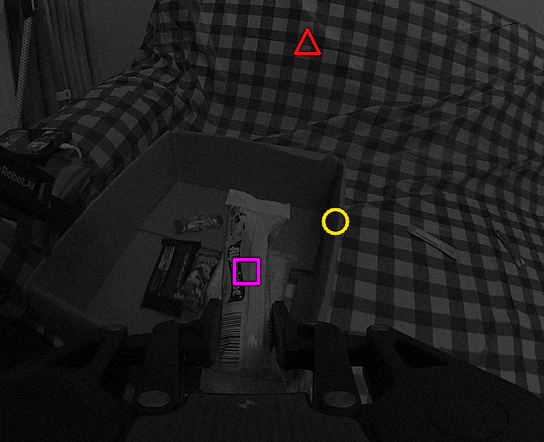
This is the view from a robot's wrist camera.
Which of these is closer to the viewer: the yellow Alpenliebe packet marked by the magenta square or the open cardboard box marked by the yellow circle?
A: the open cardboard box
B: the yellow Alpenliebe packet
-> B
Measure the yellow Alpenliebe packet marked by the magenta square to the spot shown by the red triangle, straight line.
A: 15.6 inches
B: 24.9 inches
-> B
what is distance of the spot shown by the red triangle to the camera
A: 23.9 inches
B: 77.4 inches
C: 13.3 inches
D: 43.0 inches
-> A
